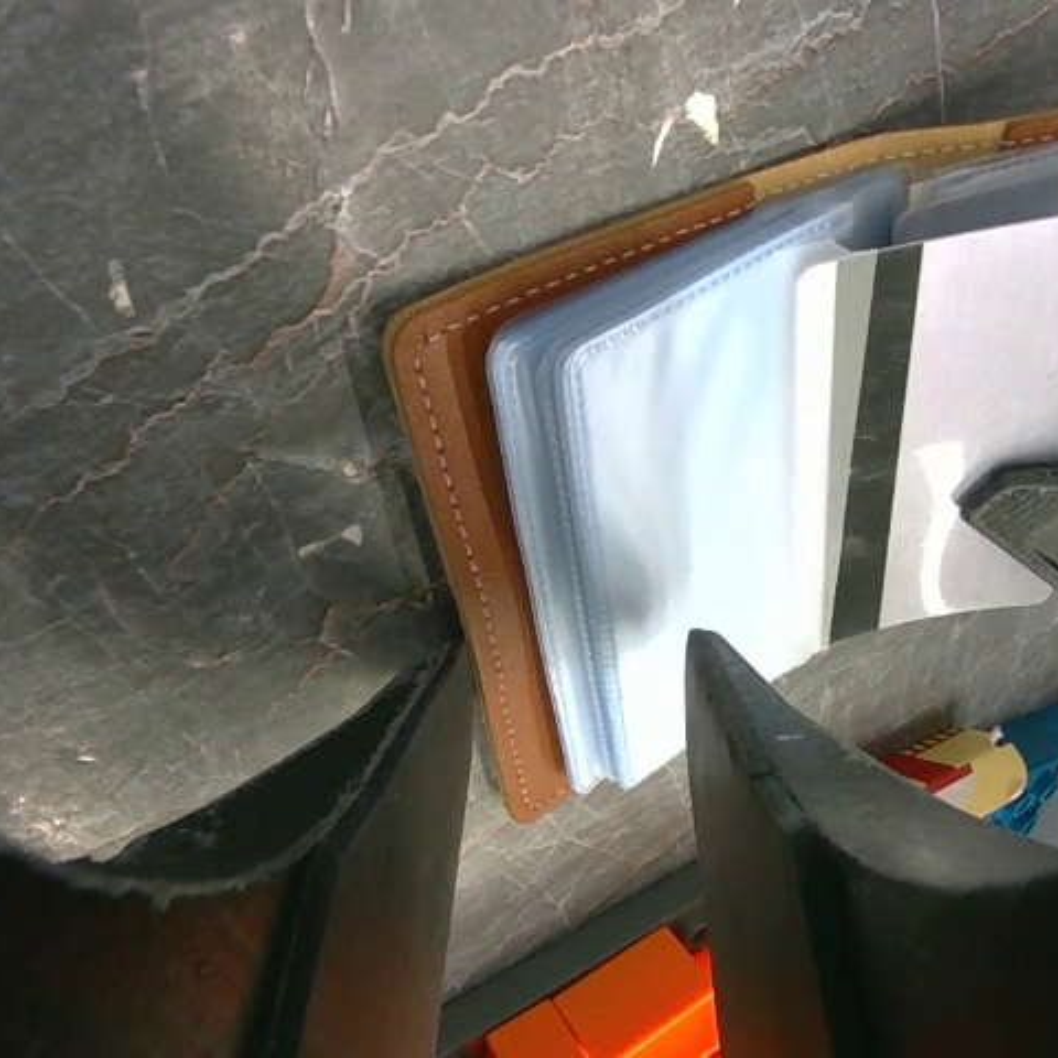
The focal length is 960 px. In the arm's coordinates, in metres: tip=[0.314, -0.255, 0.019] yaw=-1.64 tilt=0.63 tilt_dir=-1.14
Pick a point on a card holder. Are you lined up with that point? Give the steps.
Card holder: at (437, 340)
Going straight down, the gripper lands at: (573, 651)
Error right in the picture ≈ -0.015 m
Error up in the picture ≈ 0.054 m
Picture right, in the arm's axes = (cos(yaw), sin(yaw)) = (cos(-1.64), sin(-1.64)) = (-0.069, -0.998)
Picture up, in the arm's axes = (-sin(yaw), cos(yaw)) = (0.998, -0.069)
Move = error right · picture right + error up · picture up = -0.015 · (-0.069, -0.998) + 0.054 · (0.998, -0.069) = (0.055, 0.011) m
Target = tip + move = (0.314, -0.255) + (0.055, 0.011) = (0.369, -0.244) m
Distance to move = √(0.055² + 0.011²) = 0.056 m
Lined up (within 0.02 m)? 0.056 ≥ 0.02, so no
